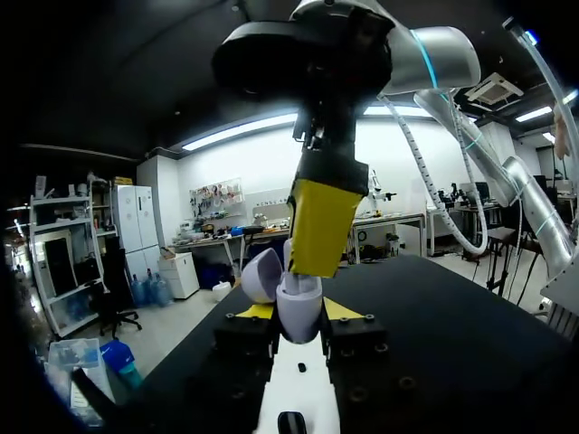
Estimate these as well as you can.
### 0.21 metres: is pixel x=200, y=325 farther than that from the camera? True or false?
true

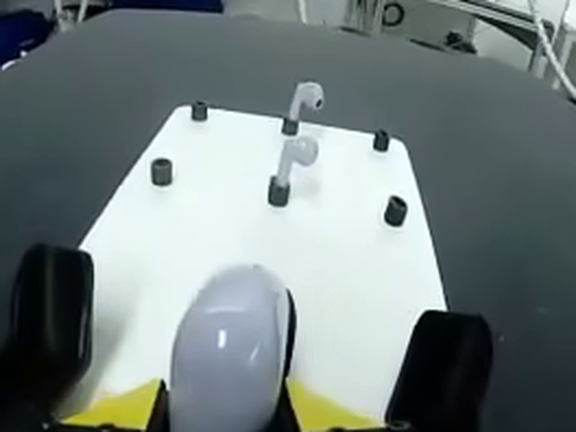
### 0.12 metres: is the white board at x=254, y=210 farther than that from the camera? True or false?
true

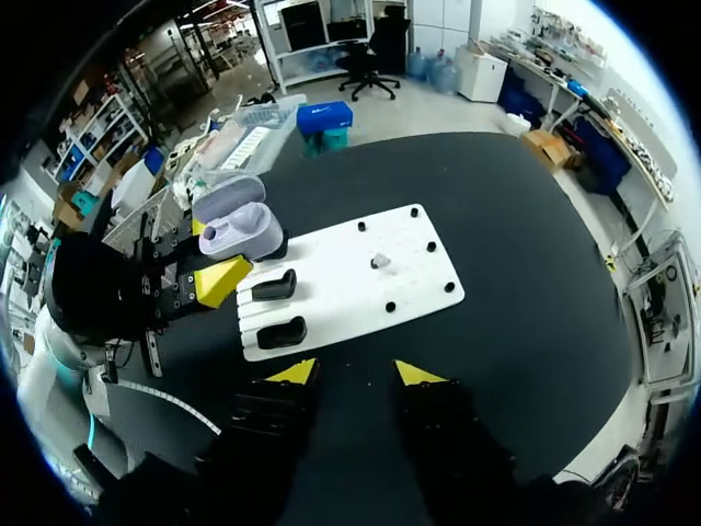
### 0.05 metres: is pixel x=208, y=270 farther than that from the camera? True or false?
true

